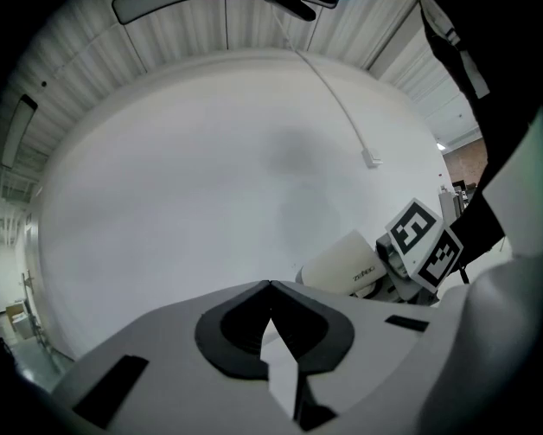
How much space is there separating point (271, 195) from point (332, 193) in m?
0.22

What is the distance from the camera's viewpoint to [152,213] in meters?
0.36

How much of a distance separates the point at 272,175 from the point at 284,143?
145mm

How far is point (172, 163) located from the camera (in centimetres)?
38.5

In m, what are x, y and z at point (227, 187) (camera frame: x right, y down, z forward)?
(-0.139, -0.096, 0.397)

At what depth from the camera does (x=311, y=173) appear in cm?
43.6

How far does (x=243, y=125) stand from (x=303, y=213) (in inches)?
15.59

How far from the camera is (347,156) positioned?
1.539ft

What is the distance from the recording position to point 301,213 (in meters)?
0.41

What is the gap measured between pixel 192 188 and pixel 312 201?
39.9 cm

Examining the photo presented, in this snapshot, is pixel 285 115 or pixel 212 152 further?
pixel 285 115

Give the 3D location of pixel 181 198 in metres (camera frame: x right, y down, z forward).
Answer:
(-0.295, -0.062, 0.376)

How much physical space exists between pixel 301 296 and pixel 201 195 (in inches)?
16.24

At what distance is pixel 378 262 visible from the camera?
12.9cm

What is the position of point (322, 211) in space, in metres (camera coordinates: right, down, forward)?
(0.170, -0.020, 0.422)

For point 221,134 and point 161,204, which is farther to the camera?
point 221,134

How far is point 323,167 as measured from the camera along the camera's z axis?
446mm

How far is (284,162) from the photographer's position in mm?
429

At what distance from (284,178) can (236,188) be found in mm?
158

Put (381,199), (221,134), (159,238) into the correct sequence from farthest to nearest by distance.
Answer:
(381,199)
(221,134)
(159,238)

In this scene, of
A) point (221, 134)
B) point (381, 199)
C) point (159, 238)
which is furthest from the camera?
point (381, 199)

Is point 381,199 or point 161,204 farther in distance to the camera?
point 381,199

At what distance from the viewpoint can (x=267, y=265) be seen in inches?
14.95
